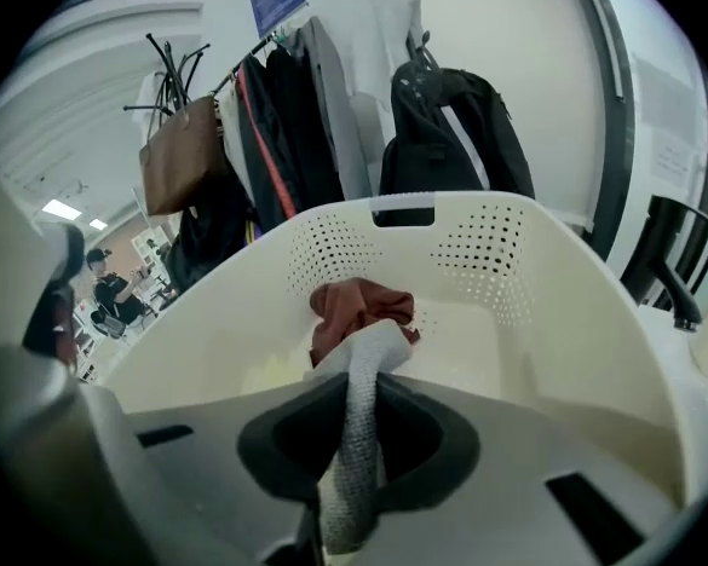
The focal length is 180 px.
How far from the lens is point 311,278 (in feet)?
0.81

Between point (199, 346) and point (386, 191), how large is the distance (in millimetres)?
450

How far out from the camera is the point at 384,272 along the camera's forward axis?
0.24m

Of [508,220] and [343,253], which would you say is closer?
[508,220]

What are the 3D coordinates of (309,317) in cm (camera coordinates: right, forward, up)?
(-6.1, 24.4, -4.7)

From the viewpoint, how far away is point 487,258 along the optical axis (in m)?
0.17

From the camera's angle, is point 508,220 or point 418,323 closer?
point 508,220

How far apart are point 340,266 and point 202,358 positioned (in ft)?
0.66

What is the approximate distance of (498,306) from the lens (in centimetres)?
17.4

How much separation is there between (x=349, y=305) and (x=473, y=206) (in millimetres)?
159

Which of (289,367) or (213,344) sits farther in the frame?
(289,367)

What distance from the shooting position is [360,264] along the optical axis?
0.25 metres

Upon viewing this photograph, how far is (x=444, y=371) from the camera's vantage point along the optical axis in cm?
15.7

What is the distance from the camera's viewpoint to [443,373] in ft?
0.51

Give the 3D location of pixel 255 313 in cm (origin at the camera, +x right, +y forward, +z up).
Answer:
(-10.1, 17.5, -3.2)

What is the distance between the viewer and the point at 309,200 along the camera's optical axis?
0.47 meters

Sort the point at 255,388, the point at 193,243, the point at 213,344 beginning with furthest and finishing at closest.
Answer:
the point at 193,243
the point at 255,388
the point at 213,344

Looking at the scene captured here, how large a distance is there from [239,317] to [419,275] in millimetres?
206

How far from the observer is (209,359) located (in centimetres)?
13.1

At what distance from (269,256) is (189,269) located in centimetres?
58.7

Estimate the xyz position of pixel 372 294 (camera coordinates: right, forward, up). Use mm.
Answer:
(22, 225, -14)

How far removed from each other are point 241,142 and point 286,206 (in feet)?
0.77

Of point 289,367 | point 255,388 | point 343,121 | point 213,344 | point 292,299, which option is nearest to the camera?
point 213,344
